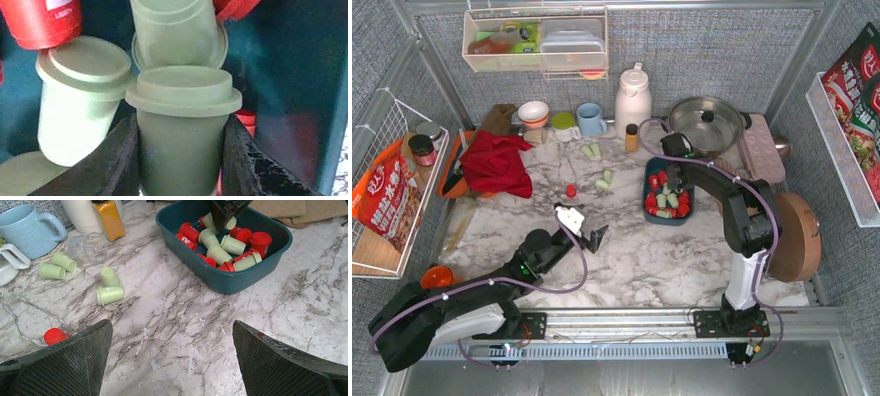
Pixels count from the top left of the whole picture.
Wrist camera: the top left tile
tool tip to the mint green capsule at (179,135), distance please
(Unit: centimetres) ~2.3 centimetres
